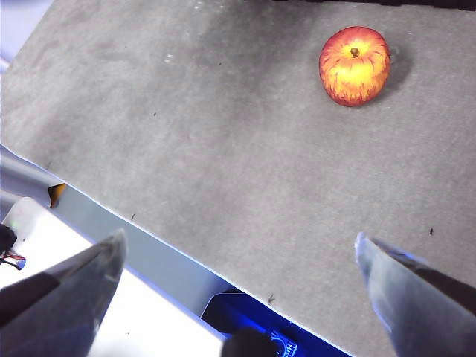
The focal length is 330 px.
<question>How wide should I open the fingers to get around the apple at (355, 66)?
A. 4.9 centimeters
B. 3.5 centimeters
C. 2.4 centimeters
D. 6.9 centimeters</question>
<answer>D</answer>
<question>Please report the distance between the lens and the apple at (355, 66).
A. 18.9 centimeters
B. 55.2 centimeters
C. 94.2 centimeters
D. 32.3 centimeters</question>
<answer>D</answer>
